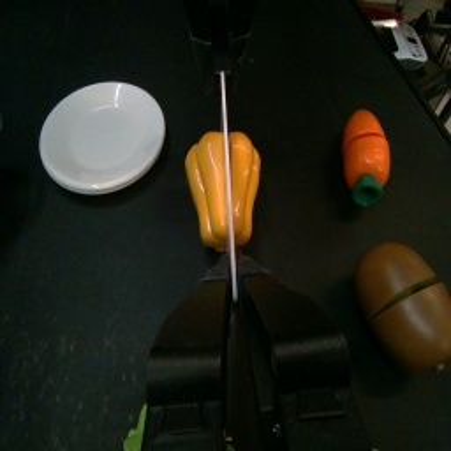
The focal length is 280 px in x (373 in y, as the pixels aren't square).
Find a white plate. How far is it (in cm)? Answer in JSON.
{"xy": [101, 138], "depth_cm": 25.1}
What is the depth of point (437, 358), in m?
0.162
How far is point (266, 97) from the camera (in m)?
0.304
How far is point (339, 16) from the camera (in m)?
0.395
